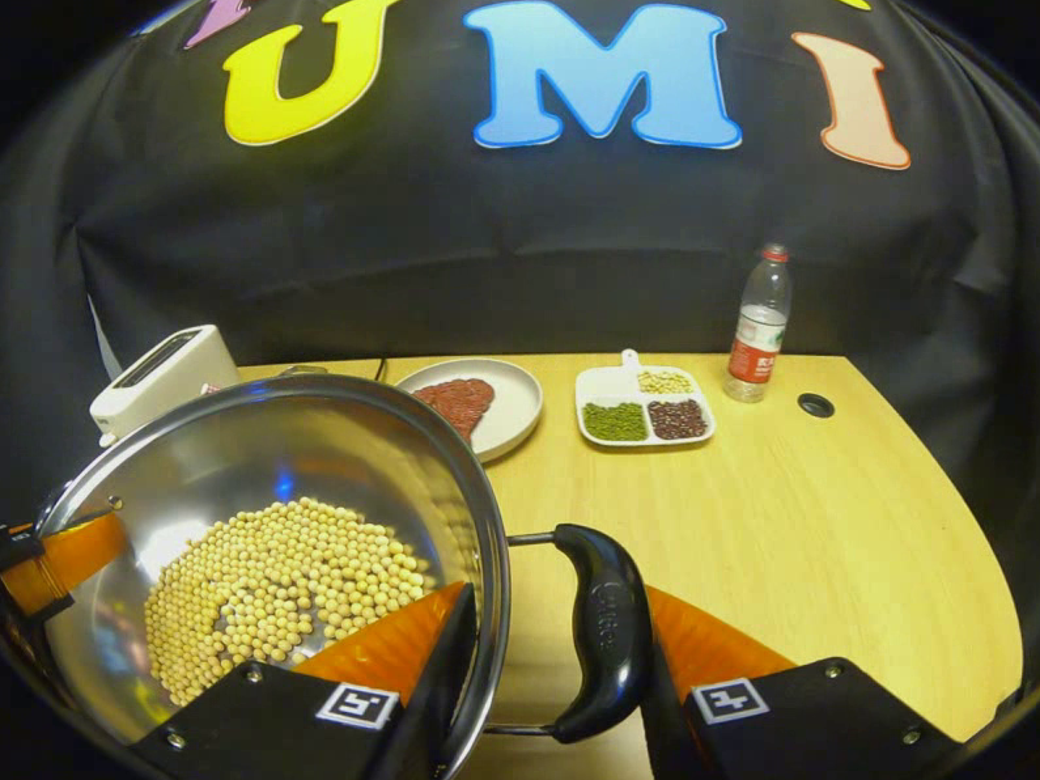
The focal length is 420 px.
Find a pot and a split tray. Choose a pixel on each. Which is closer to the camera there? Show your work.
Pot: pixel (272, 549), depth ~ 18.2 cm
Split tray: pixel (599, 391), depth ~ 51.6 cm
Depths: 18.2 < 51.6
Closer: pot
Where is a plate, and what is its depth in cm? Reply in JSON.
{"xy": [514, 424], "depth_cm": 49.2}
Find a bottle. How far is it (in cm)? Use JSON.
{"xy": [759, 326], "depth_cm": 43.4}
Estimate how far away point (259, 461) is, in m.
0.208
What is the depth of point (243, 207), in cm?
44.3
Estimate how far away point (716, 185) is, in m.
0.439
